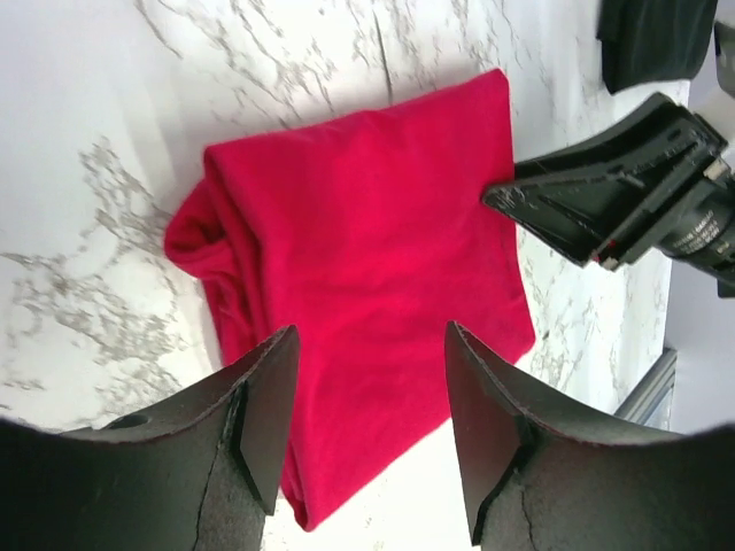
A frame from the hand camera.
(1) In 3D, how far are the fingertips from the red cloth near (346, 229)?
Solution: Roughly 0.081 m.
